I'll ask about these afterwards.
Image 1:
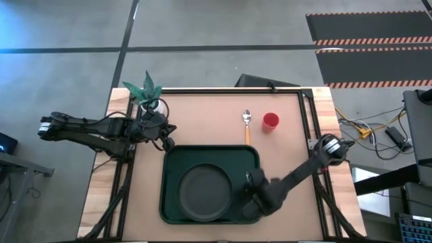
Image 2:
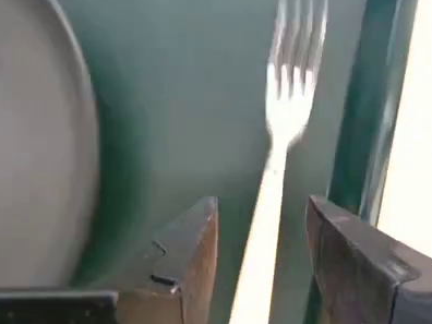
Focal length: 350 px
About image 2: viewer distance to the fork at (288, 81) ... 16.3 centimetres
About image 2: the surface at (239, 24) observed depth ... 17.4 centimetres
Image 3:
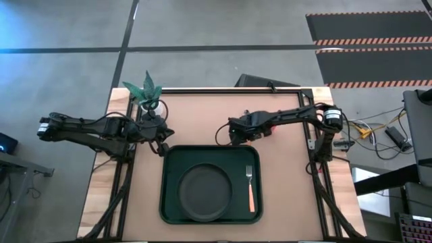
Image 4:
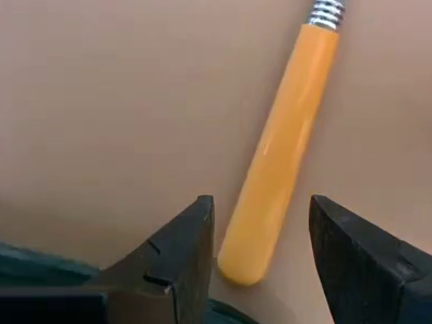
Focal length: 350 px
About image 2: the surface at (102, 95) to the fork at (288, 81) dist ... 9.6 centimetres
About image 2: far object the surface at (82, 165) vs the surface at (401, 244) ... the surface at (82, 165)
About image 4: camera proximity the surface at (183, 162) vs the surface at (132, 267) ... the surface at (132, 267)
